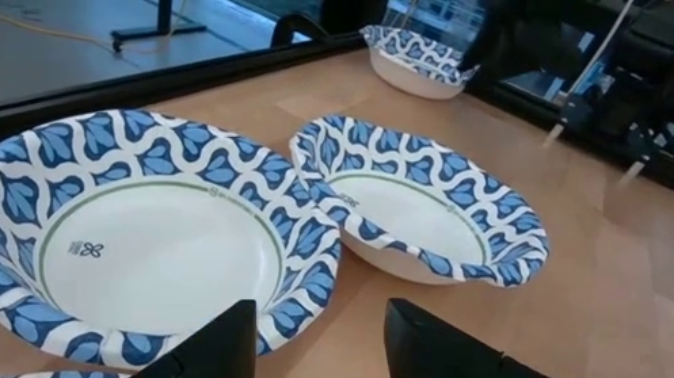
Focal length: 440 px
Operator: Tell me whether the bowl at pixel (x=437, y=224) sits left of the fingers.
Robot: nope
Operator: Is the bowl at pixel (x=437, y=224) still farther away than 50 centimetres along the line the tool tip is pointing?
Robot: nope
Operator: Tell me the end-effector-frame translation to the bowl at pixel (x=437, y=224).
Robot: right 11.0 centimetres; down 4.8 centimetres; forward 23.2 centimetres
